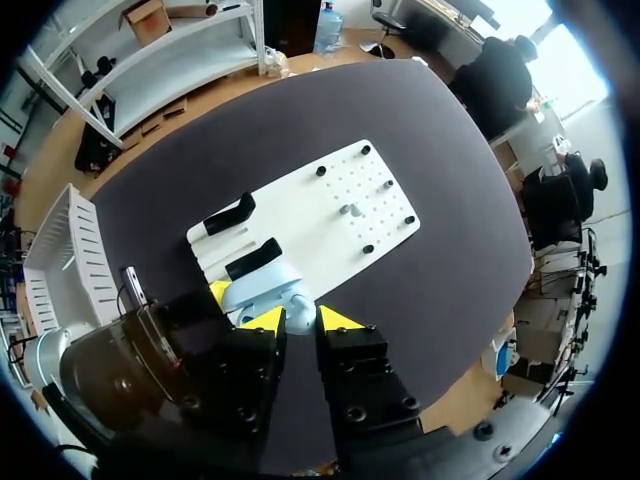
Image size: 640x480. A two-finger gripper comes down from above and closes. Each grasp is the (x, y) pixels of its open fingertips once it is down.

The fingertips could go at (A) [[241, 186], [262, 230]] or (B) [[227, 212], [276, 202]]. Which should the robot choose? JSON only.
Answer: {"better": "A", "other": "finger_hits_object"}

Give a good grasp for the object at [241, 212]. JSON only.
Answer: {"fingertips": [[225, 204], [240, 233]]}

